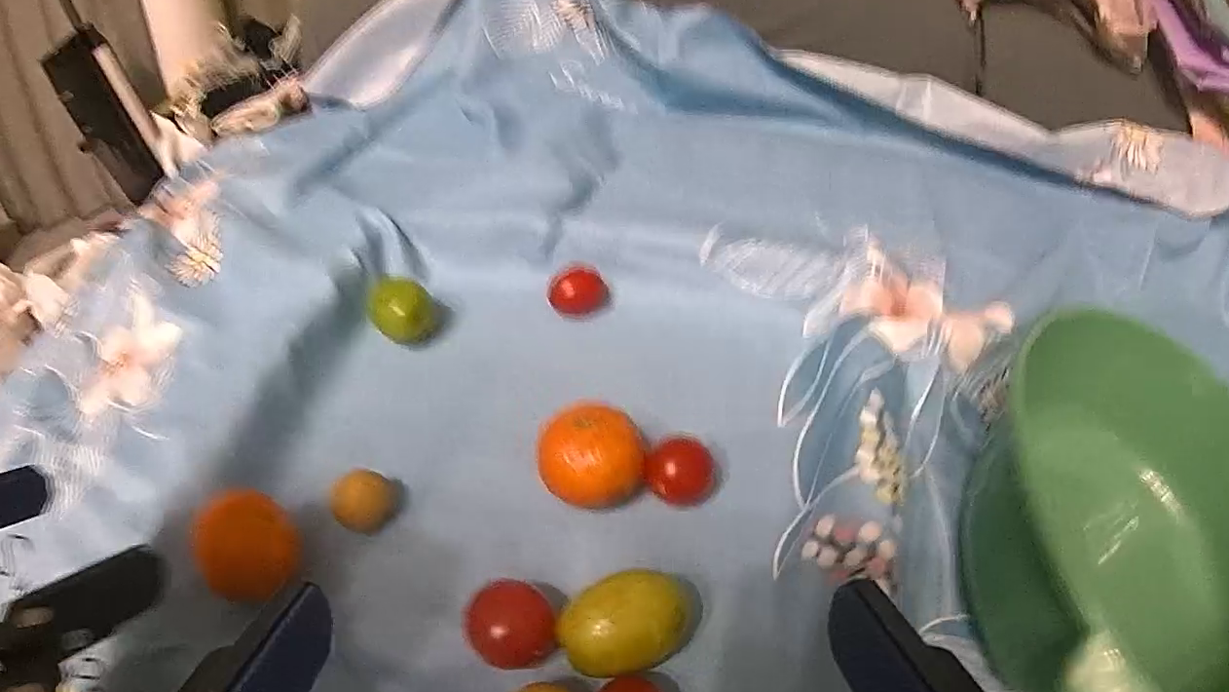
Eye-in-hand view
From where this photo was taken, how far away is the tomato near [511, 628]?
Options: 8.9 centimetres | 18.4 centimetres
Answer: 18.4 centimetres
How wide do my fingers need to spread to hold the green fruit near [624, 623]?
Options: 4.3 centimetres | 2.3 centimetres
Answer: 4.3 centimetres
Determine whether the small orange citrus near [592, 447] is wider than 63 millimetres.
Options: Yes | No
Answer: No
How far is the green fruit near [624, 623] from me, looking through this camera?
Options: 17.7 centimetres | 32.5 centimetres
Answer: 17.7 centimetres
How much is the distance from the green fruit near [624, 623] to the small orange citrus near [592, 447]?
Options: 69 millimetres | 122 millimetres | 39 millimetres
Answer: 69 millimetres
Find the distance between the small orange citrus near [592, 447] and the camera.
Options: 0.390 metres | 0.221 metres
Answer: 0.221 metres
